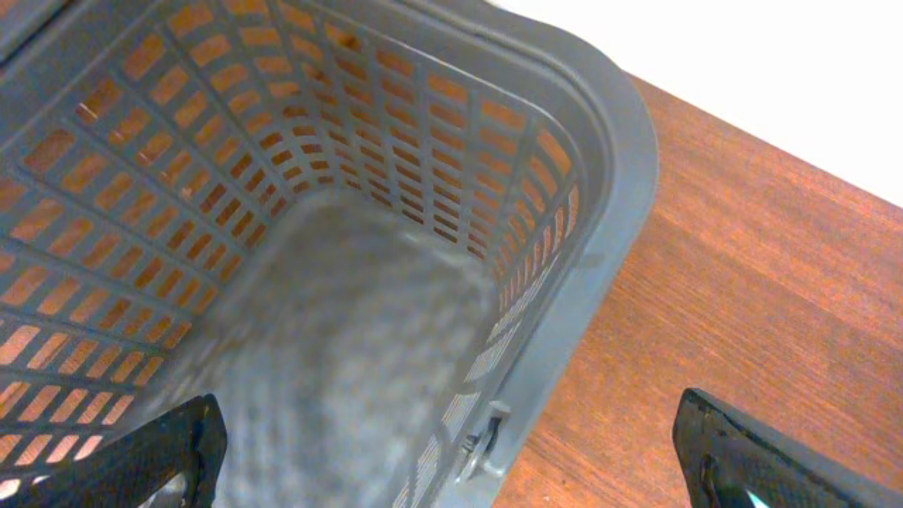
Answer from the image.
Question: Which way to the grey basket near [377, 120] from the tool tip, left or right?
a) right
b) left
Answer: b

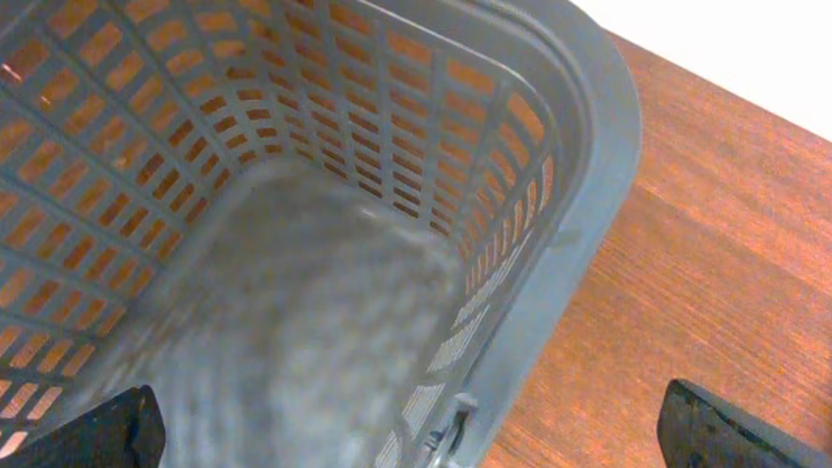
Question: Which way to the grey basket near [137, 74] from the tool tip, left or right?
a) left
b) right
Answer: a

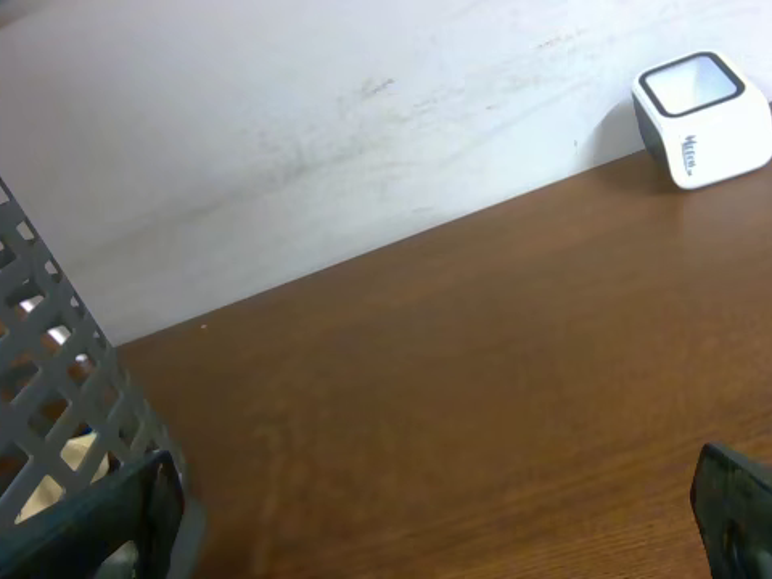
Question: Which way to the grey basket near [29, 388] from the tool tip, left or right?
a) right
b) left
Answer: b

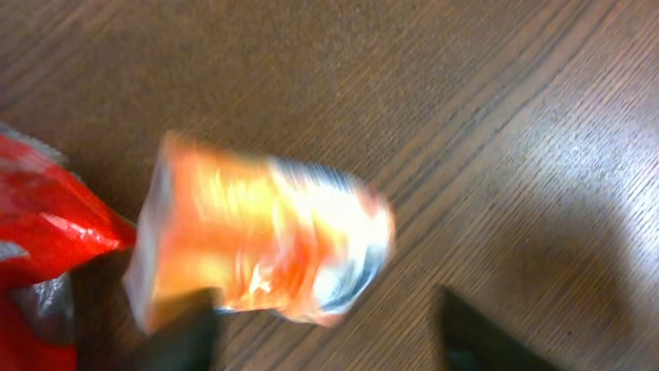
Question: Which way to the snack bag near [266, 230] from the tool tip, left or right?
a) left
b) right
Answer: a

